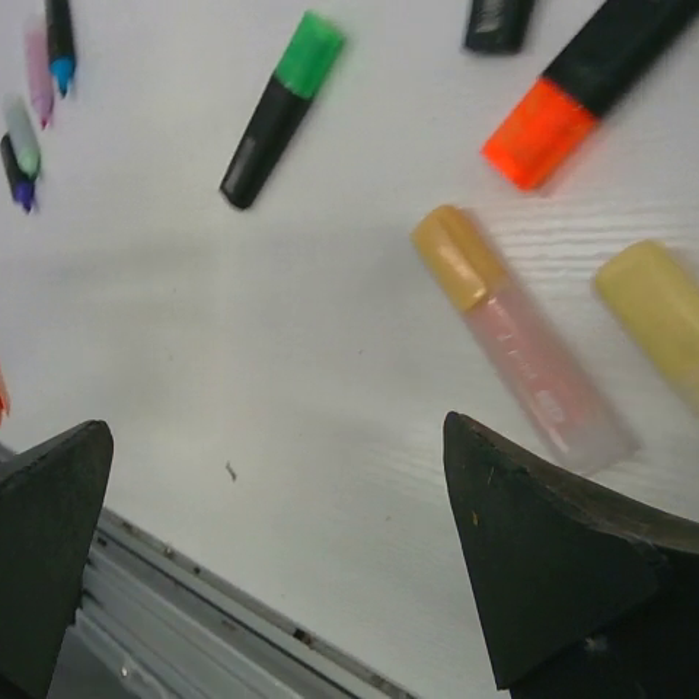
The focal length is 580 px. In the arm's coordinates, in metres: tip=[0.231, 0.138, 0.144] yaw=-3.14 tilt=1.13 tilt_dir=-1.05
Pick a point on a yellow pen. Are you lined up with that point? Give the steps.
Yellow pen: pixel (679, 326)
Going straight down, the gripper lands at: (492, 405)
Gap right in the image ~ 0.069 m
Gap up in the image ~ 0.027 m
Image right, in the arm's axes = (cos(yaw), sin(yaw)) = (cos(-3.14), sin(-3.14)) = (-1.000, -0.002)
Image up, in the arm's axes = (-sin(yaw), cos(yaw)) = (0.002, -1.000)
Move = gap right * image right + gap up * image up = 0.069 * (-1.000, -0.002) + 0.027 * (0.002, -1.000) = (-0.069, -0.027) m
Goal = tip + move = (0.231, 0.138) + (-0.069, -0.027) = (0.162, 0.111) m
Distance to move = sqrt((-0.069)**2 + (-0.027)**2) = 0.074 m
Lined up (within 0.02 m)? 0.074 >= 0.02, so no
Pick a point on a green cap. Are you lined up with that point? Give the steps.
Green cap: pixel (316, 42)
Going straight down, the gripper lands at: (492, 405)
Gap right in the image ~ -0.074 m
Gap up in the image ~ 0.172 m
Image right, in the arm's axes = (cos(yaw), sin(yaw)) = (cos(-3.14), sin(-3.14)) = (-1.000, -0.002)
Image up, in the arm's axes = (-sin(yaw), cos(yaw)) = (0.002, -1.000)
Move = gap right * image right + gap up * image up = -0.074 * (-1.000, -0.002) + 0.172 * (0.002, -1.000) = (0.074, -0.172) m
Goal = tip + move = (0.231, 0.138) + (0.074, -0.172) = (0.305, -0.034) m
Distance to move = sqrt(0.074**2 + (-0.172)**2) = 0.187 m
Lined up (within 0.02 m)? 0.187 >= 0.02, so no
